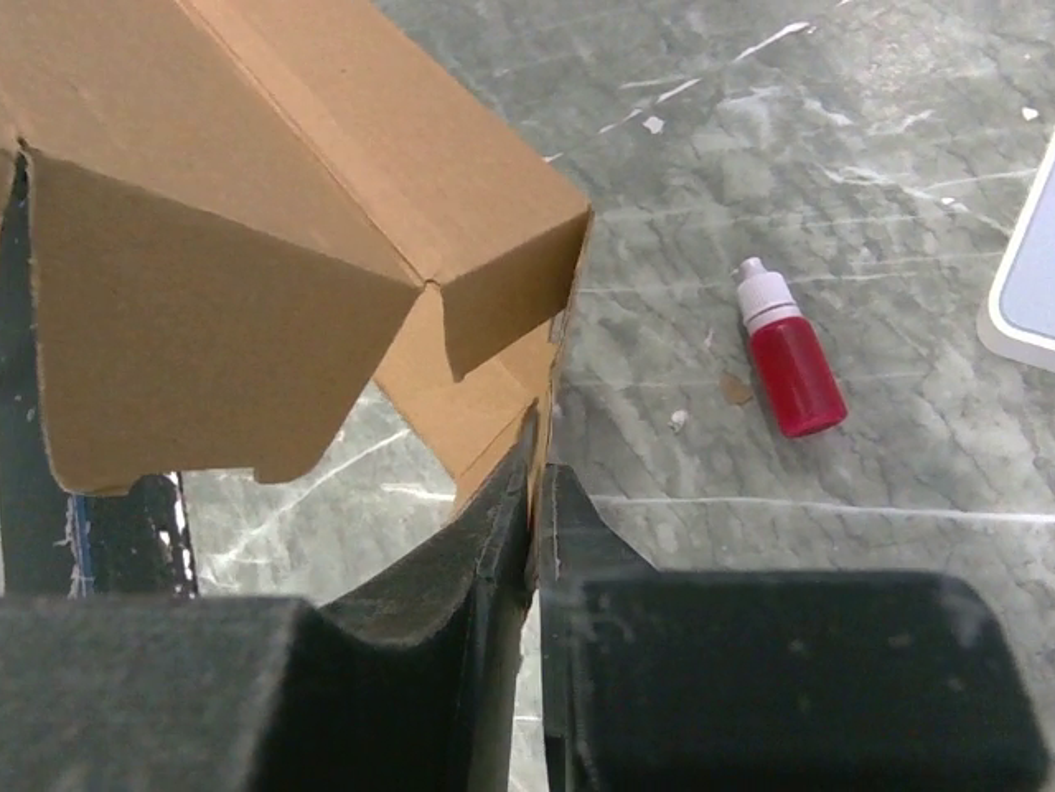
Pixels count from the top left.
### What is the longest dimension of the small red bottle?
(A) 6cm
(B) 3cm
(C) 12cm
(A) 6cm

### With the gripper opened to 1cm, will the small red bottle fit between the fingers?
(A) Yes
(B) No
(B) No

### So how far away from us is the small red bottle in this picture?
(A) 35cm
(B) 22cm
(B) 22cm

